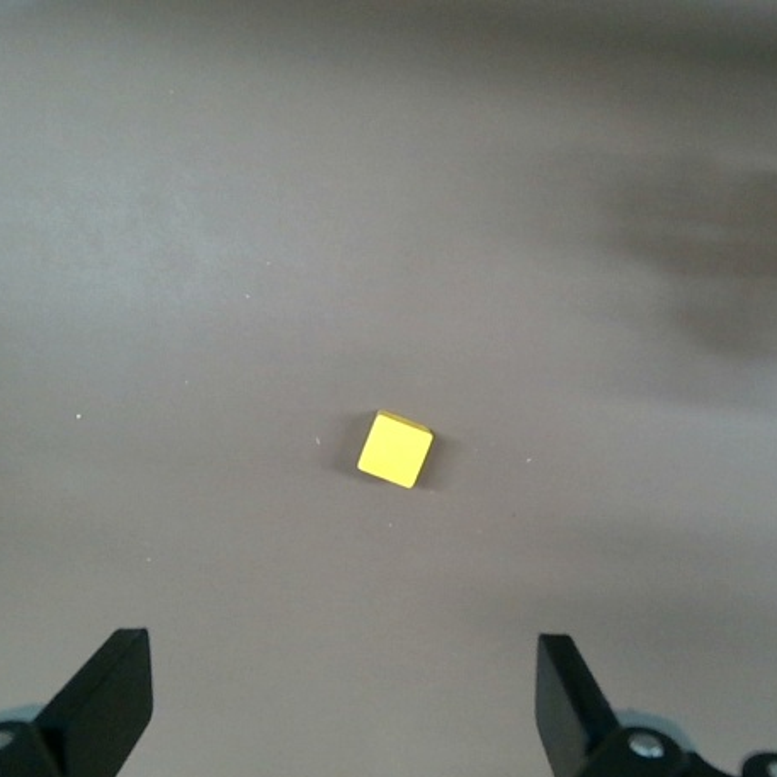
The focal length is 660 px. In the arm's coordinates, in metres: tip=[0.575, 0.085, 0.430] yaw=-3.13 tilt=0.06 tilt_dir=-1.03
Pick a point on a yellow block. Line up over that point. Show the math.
Yellow block: at (398, 442)
Spot straight below the gripper: (391, 453)
Gap right in the picture ≈ 0.006 m
Gap up in the picture ≈ 0.010 m
Picture right, in the arm's axes = (cos(yaw), sin(yaw)) = (cos(-3.13), sin(-3.13)) = (-1.000, -0.012)
Picture up, in the arm's axes = (-sin(yaw), cos(yaw)) = (0.012, -1.000)
Move = gap right × picture right + gap up × picture up = 0.006 × (-1.000, -0.012) + 0.010 × (0.012, -1.000) = (-0.006, -0.010) m
Target = tip + move = (0.575, 0.085) + (-0.006, -0.010) = (0.569, 0.075) m
Distance to move = √((-0.006)² + (-0.010)²) = 0.012 m
Lined up already (within 0.02 m)? 0.012 < 0.02, so yes
